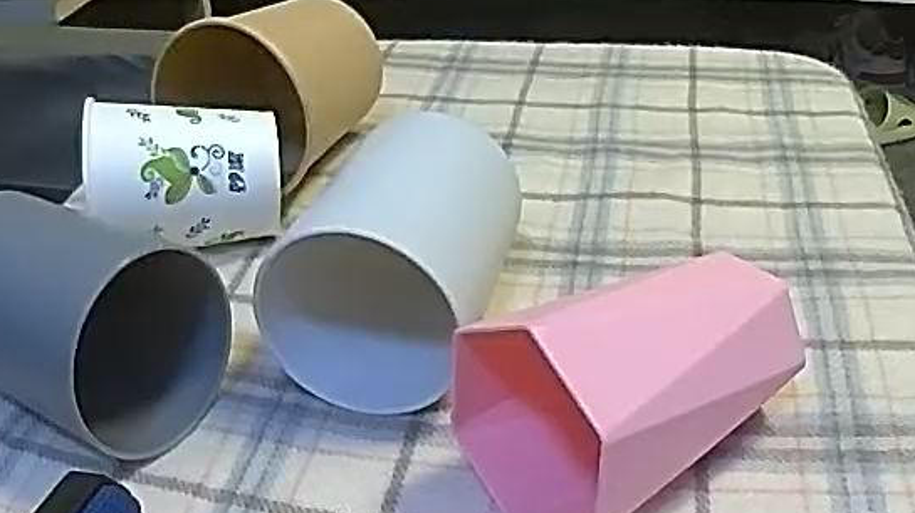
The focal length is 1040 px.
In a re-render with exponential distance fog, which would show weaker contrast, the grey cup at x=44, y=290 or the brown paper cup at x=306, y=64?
the brown paper cup
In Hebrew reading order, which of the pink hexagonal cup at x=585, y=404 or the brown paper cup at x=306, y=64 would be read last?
the brown paper cup
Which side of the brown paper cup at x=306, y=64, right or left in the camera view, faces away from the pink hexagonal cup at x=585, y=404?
left
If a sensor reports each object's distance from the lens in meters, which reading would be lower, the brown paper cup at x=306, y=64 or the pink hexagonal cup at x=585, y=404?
the pink hexagonal cup
